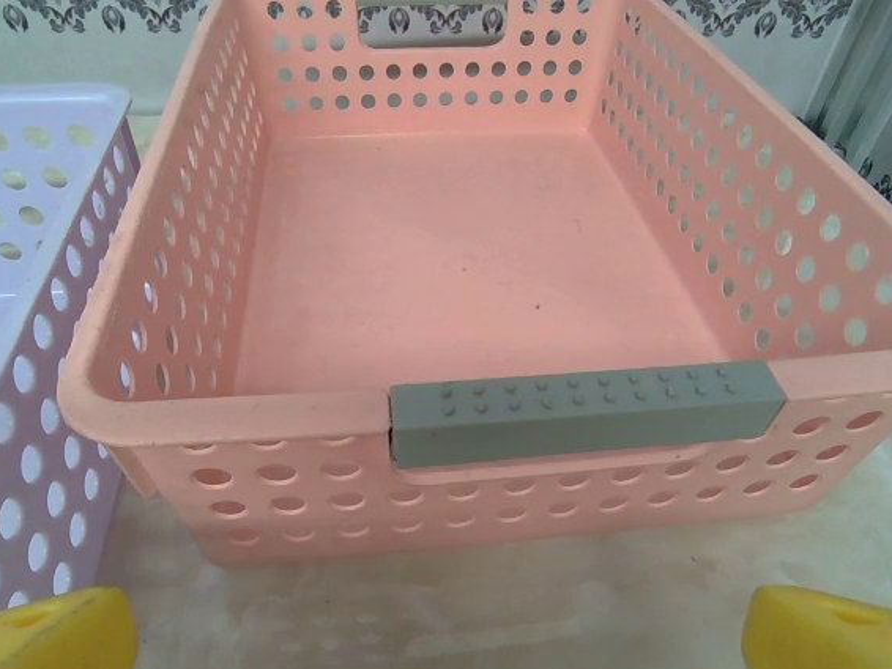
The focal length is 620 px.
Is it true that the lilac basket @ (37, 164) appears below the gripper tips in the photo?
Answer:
No.
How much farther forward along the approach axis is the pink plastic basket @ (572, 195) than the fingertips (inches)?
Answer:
Along the tool axis, the pink plastic basket @ (572, 195) sits beyond the tool tip by 10.3 inches.
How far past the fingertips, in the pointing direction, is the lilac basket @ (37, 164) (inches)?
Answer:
For the fingertips to be even with the lilac basket @ (37, 164), the arm must advance 7.0 inches.
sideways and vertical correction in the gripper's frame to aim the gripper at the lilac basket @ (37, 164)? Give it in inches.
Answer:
Aligning the claw with the lilac basket @ (37, 164) in the gripper's frame takes 6.0 inches to the left and 1.8 inches up.
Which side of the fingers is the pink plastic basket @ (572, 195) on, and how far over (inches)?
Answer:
The lateral offset of the pink plastic basket @ (572, 195) from the gripper fingertips is 2.8 inches to the right.
